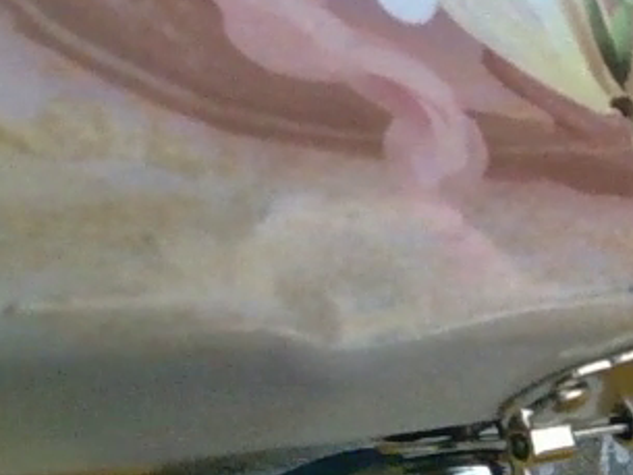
estimated depth of point x=301, y=69 = 55 mm
point x=575, y=337 depth estimate = 58 mm
estimated depth of point x=590, y=154 = 59 mm
point x=461, y=295 observed depth = 51 mm
